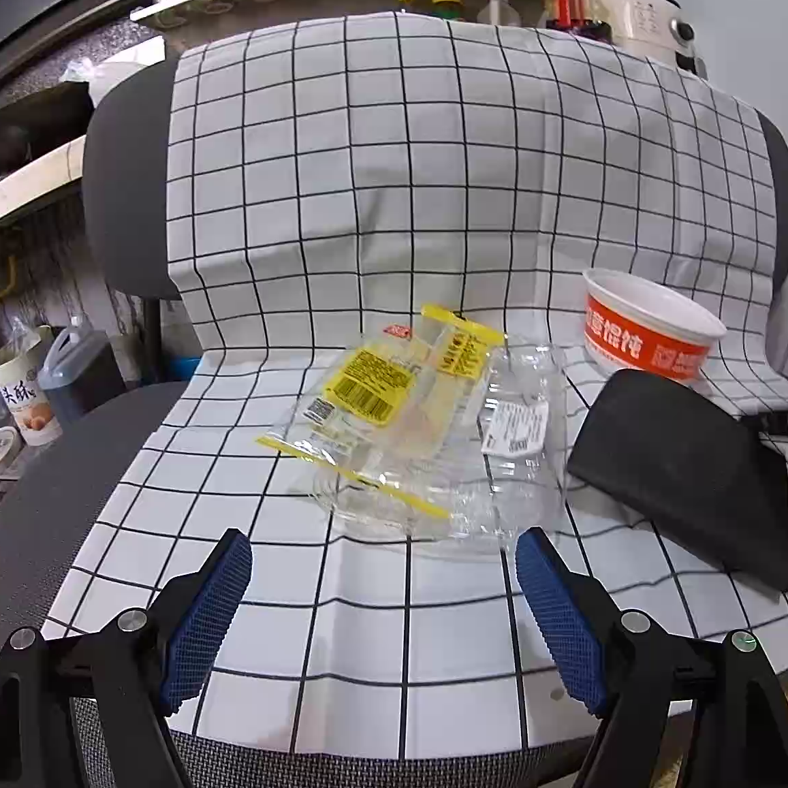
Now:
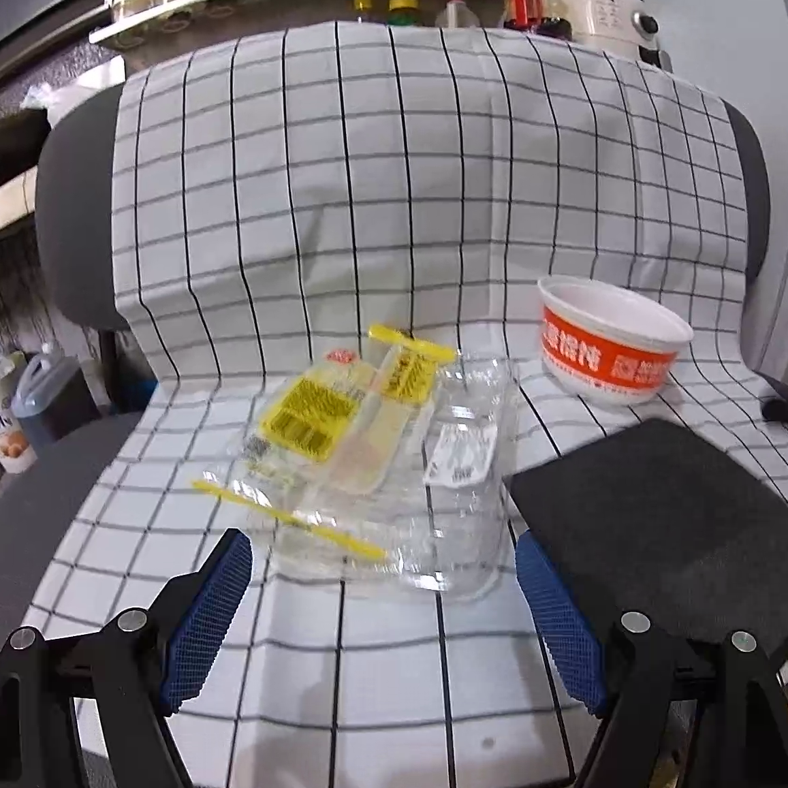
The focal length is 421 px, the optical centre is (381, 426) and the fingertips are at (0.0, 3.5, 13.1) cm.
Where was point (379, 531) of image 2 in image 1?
[441, 495]
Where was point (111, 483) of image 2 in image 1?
[157, 448]
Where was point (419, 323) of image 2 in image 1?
[469, 306]
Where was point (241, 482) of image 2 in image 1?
[307, 442]
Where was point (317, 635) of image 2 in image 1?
[383, 593]
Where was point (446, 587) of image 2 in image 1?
[510, 548]
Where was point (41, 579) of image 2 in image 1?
[83, 542]
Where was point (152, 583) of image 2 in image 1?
[206, 545]
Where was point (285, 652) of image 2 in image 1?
[353, 610]
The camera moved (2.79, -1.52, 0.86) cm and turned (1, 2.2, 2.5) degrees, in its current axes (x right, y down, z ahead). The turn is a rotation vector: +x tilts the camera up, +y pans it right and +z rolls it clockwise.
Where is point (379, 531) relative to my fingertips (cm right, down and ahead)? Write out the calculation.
In image 1: (441, 495)
Lens distortion: small
With the camera's turn undone = (441, 495) rotated by (-1, -2.2, -2.5) degrees = (428, 500)
Parallax in x = 428 − 379 = 49 px
Pixels from centre = 428 − 381 = 47 px
Depth = (focal length × move right − pixels from centre × move ahead) ÷ parallax = (421 × 2.79 − 47 × 0.86) ÷ 49 = (1174.59 − 40.42) ÷ 49 = 1134.17 ÷ 49 = 23.1 cm
Right of the camera = (x − centre x) × depth ÷ focal length = (379 − 381) × 23.1 ÷ 421 = -0.1 cm
Down from the camera = (y − centre y) × depth ÷ focal length = (531 − 426) × 23.1 ÷ 421 = 5.8 cm
Offset = (right, down, depth) − fingertips = (-0.1, 5.8, 23.1) − (0.0, 3.5, 13.1) = (-0.1, 2.3, 10.0) cm
Between the fingers? no
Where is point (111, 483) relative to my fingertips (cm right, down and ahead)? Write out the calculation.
In image 1: (157, 448)
Lens distortion: too large to triangulate
Depth ≈ 27.9 cm
Right of the camera ≈ -21.2 cm
Down from the camera ≈ 4.5 cm
Offset = (right, down, depth) − fingertips = (-21.2, 4.5, 27.9) − (0.0, 3.5, 13.1) = (-21.2, 1.0, 14.8) cm
Between the fingers? no
